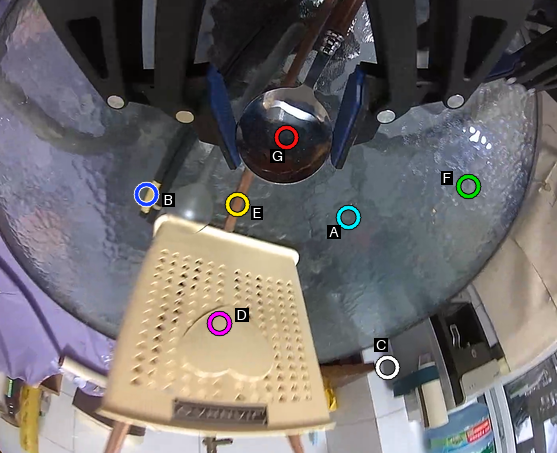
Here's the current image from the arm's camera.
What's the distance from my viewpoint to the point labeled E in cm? 18.8 cm
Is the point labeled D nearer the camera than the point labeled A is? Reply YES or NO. YES
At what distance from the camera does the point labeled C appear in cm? 80.8 cm
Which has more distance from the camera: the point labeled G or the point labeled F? the point labeled F
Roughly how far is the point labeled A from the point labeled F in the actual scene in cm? 13.7 cm
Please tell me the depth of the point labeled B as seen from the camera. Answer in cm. 17.5 cm
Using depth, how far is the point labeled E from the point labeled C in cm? 98.1 cm
